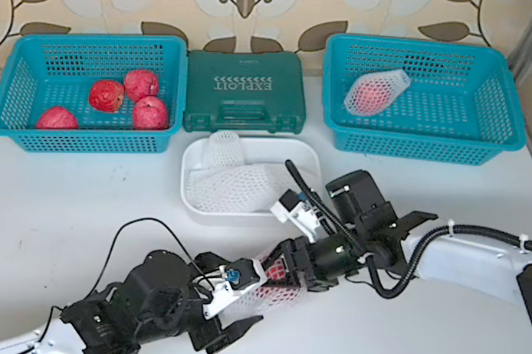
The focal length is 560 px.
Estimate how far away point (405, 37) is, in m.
1.198
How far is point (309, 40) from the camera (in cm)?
119.2
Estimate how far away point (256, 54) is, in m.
1.220
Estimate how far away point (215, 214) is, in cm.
94.4
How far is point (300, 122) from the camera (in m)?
1.109
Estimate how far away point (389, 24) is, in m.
1.170
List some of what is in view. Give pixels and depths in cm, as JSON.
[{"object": "green plastic tool case", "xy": [225, 91], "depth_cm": 114.0}]
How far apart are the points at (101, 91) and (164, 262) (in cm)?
55.6
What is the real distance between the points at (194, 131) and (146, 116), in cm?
10.1
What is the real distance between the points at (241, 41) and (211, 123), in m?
0.216
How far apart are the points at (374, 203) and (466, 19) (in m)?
0.608
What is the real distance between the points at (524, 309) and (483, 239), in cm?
10.2
